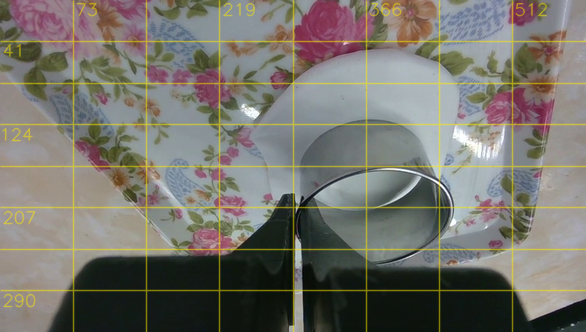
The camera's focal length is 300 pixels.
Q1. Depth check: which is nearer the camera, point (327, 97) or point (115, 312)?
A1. point (115, 312)

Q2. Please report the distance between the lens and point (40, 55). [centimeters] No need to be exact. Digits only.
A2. 13

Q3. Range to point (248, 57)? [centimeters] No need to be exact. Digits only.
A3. 13

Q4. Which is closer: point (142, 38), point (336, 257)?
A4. point (336, 257)

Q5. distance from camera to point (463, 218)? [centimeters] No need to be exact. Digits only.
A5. 19

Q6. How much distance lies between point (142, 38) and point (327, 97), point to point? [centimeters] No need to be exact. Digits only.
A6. 8

